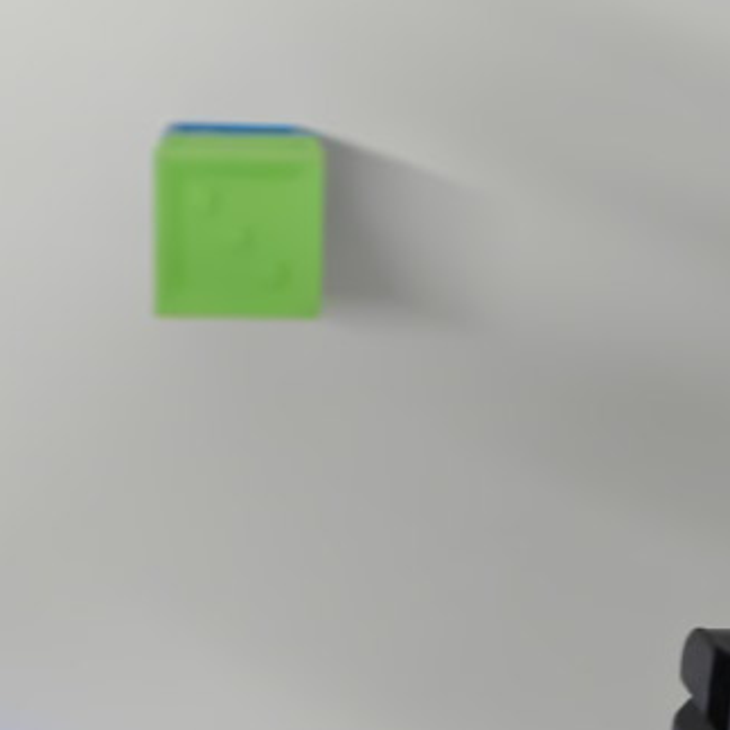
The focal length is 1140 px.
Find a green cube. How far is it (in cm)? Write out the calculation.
Pixel: (239, 190)
Endpoints: (156, 221), (323, 221)
Size in pixels = 323 - 156 = 167 px
Actual size: about 5.3 cm
Distance from the camera = focal length * actual size / size in pixels = 1140 * 5.3 / 167 = 36.2 cm
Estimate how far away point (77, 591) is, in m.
0.507
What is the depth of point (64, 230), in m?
0.463
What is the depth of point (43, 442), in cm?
48.8
